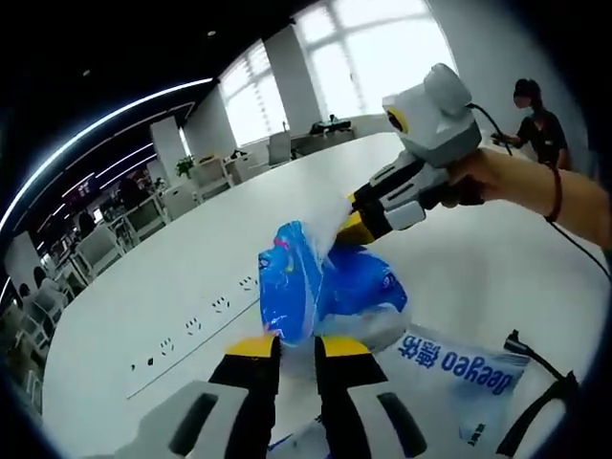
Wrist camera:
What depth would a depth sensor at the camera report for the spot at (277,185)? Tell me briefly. Roughly 0.61 m.
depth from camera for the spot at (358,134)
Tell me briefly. Approximately 1.99 m.
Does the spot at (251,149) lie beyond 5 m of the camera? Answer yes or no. No.
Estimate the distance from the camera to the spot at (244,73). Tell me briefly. 2.72 m from the camera.
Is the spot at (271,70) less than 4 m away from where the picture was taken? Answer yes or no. Yes.
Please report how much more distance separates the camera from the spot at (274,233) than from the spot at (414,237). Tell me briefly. Roughly 0.10 m.
